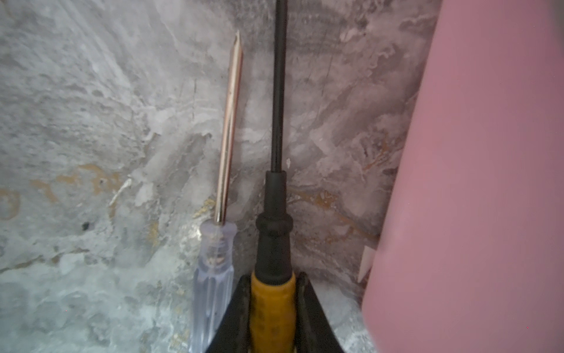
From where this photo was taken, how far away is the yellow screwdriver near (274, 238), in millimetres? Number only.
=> 80
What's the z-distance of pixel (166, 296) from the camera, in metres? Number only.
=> 0.097
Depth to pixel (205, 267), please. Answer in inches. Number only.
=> 3.5
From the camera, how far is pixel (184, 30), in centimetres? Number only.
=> 7.8
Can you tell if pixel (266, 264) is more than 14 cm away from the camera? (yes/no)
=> No
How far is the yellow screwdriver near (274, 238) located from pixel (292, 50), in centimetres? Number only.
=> 7.3
